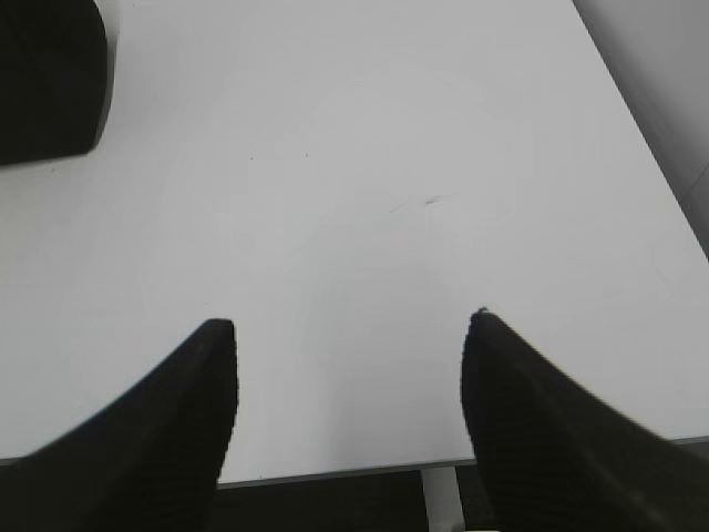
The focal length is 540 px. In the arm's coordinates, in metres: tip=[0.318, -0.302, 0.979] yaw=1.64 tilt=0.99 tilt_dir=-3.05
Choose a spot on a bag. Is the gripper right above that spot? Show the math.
Bag: at (51, 78)
Where the gripper would land: (361, 476)
Gap right in the image ≈ -0.175 m
Gap up in the image ≈ 0.217 m
Image right, in the arm's axes = (cos(yaw), sin(yaw)) = (cos(1.64), sin(1.64)) = (-0.069, 0.998)
Image up, in the arm's axes = (-sin(yaw), cos(yaw)) = (-0.998, -0.069)
Move = gap right × image right + gap up × image up = -0.175 × (-0.069, 0.998) + 0.217 × (-0.998, -0.069) = (-0.204, -0.190) m
New position = tip + move = (0.318, -0.302) + (-0.204, -0.190) = (0.114, -0.492) m
Distance to move = √((-0.204)² + (-0.190)²) = 0.279 m
Lined up (within 0.02 m)? 0.279 ≥ 0.02, so no
